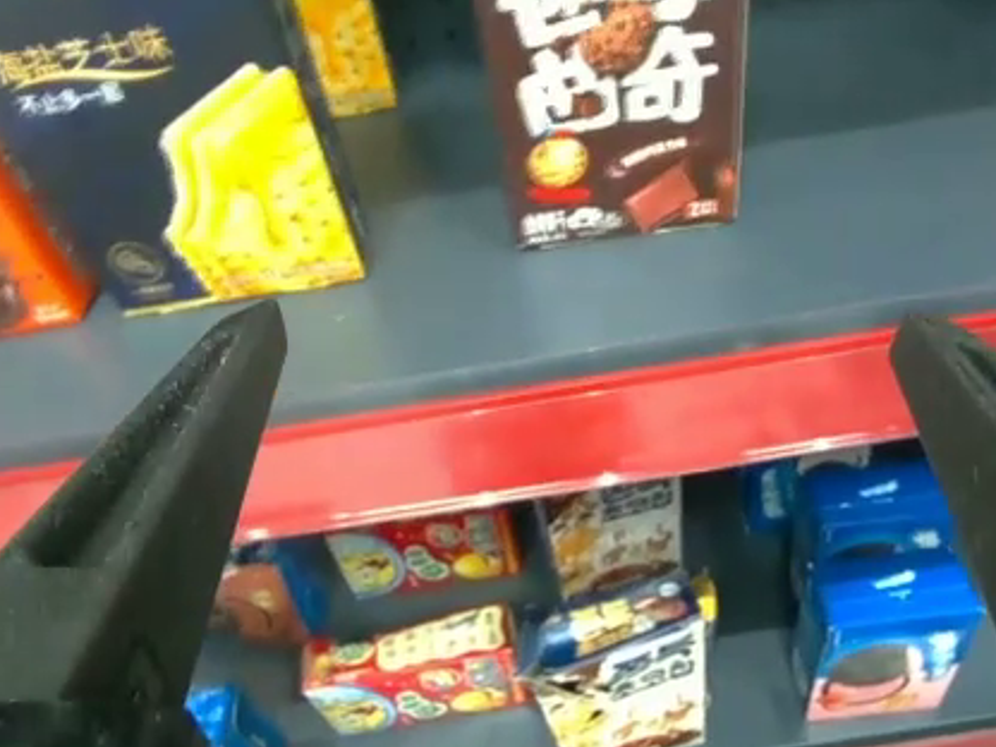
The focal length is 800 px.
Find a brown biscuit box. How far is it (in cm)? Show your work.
Location: (614, 80)
Opposite edges: (494, 93), (743, 93)
Size in pixels = 743 − 494 = 249 px
Real size ≈ 9.0 cm
Distance = focal length × real size ÷ size in pixels = 800 × 9.0 ÷ 249 = 28.9 cm
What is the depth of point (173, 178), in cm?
28.5
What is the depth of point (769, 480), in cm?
64.3
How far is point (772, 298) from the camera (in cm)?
28.7
